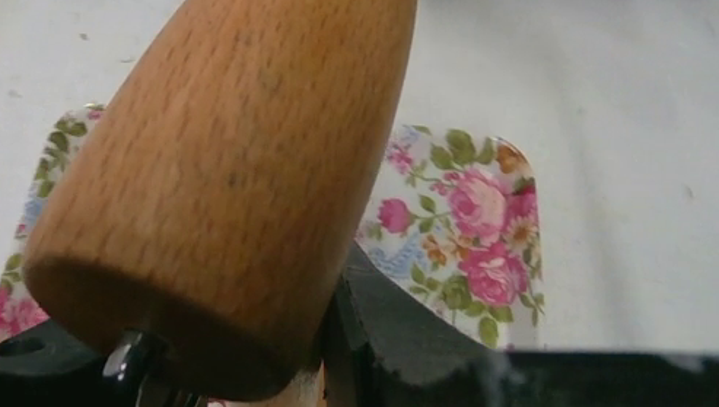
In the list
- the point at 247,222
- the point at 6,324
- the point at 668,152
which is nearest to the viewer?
the point at 247,222

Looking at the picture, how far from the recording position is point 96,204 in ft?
0.19

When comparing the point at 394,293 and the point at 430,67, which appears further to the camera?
the point at 430,67

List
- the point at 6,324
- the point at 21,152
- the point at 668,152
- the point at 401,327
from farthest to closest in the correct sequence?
the point at 668,152, the point at 21,152, the point at 6,324, the point at 401,327

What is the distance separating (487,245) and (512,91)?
0.08m

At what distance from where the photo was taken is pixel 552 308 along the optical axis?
272mm

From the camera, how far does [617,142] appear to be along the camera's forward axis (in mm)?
304

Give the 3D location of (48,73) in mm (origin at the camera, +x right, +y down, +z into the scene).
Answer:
(-158, -66, 302)

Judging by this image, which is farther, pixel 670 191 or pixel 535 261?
pixel 670 191

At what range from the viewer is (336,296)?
3.80 inches

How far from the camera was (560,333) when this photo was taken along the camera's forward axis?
268 millimetres

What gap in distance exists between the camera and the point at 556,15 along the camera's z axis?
0.33 metres

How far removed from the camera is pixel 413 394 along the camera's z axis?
0.04m

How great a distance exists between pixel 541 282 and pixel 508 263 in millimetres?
19

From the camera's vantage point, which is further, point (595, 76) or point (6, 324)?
point (595, 76)

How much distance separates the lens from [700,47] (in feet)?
1.08

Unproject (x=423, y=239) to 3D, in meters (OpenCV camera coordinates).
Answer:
(0.027, 0.015, 0.277)

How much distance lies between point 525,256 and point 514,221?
18 mm

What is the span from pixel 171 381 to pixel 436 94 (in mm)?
246

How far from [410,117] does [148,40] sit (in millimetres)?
141

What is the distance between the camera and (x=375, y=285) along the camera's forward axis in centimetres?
10.2

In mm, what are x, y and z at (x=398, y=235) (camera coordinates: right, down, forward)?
(16, 13, 277)
